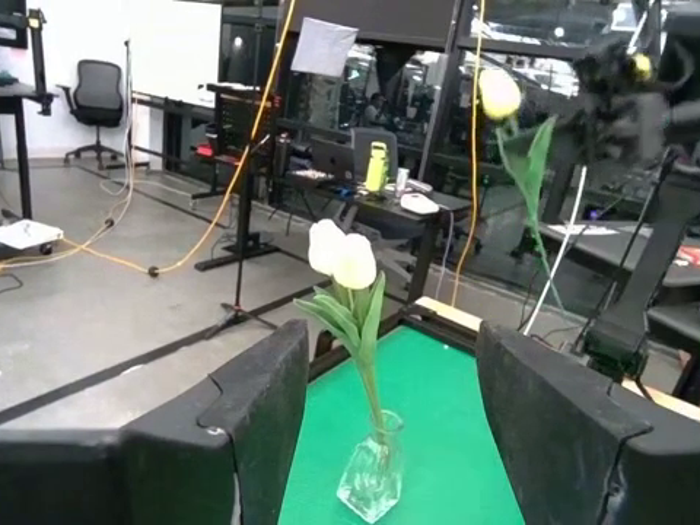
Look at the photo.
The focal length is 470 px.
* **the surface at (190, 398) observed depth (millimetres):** 68
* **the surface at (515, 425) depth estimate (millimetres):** 88
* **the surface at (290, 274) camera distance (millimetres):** 3358
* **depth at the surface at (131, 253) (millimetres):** 3236
